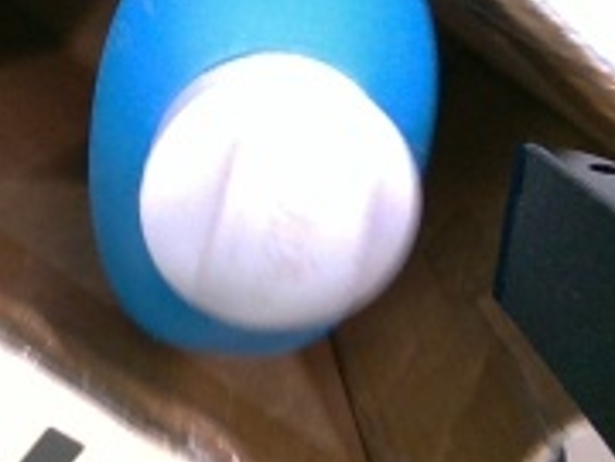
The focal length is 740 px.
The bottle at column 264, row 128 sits 8 cm from the camera.
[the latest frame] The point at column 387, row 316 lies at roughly 21 cm from the camera.
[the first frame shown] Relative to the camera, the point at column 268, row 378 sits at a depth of 18 cm.
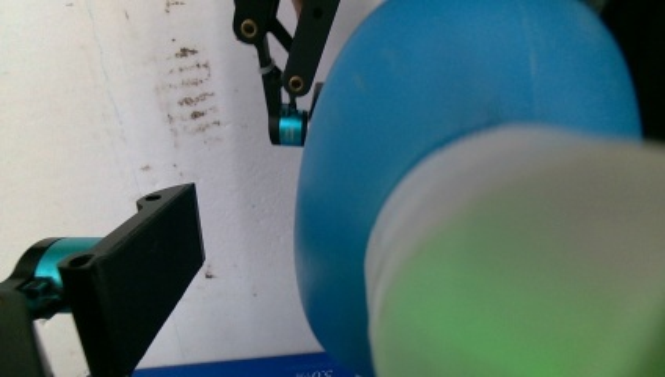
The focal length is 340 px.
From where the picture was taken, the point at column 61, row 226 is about 28 cm away.
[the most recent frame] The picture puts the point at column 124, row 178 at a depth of 27 cm.
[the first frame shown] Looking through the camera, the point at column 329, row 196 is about 8 cm away.
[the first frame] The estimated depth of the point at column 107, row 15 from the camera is 26 cm.
